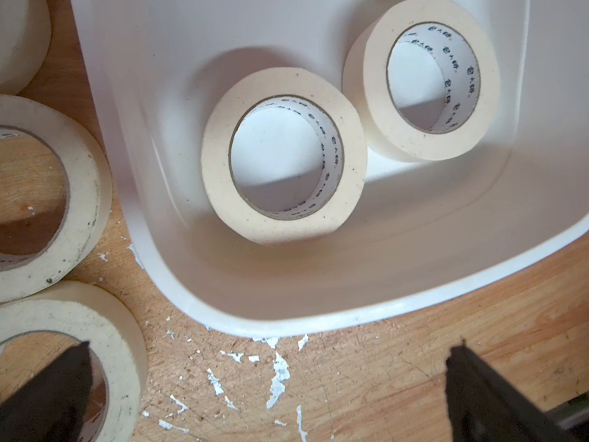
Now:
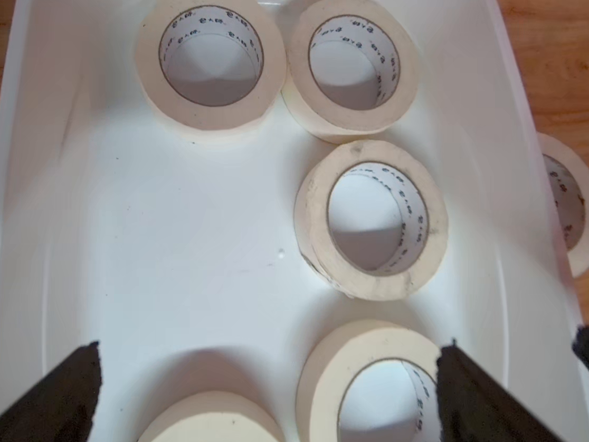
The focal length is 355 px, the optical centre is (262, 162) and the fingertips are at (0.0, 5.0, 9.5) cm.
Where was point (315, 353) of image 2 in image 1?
[356, 39]
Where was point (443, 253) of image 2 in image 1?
out of view
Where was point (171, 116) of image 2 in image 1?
out of view
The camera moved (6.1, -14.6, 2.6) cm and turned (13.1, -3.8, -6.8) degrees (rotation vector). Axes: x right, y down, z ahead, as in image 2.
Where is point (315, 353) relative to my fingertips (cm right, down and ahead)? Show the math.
In image 1: (356, 39)
Lens distortion: small, but non-square pixels can throw off triangulation
Estimated depth ≈ 26.1 cm
Right of the camera ≈ 4.0 cm
Down from the camera ≈ 13.1 cm
Offset = (right, down, depth) - fingertips = (4.0, 13.1, 26.1) - (0.0, 5.0, 9.5) = (4.0, 8.1, 16.6) cm
Is that point where the fingertips would close? no
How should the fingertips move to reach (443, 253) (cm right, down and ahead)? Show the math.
In image 1: out of view, so can't triangulate
Estimated depth ≈ 26.8 cm
Right of the camera ≈ 13.7 cm
Down from the camera ≈ 6.5 cm
Offset = (right, down, depth) - fingertips = (13.7, 6.5, 26.8) - (0.0, 5.0, 9.5) = (13.7, 1.5, 17.3) cm
Is that point where the fingertips would close? no
